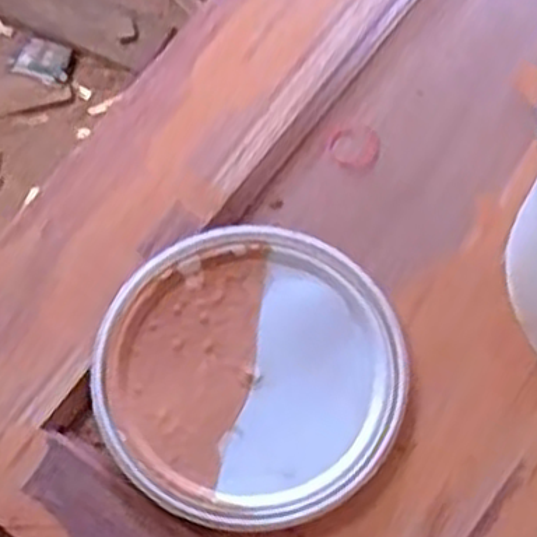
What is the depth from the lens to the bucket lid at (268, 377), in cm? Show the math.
Edges: (88, 377), (409, 377)
Real size across the line of sight ≈ 18.7 cm
Size in the image = 409 − 88 = 321 px
Focal length ≈ 950 px
Depth = focal length × real size / size in the image = 950 × 18.7 / 321 = 55.3 cm
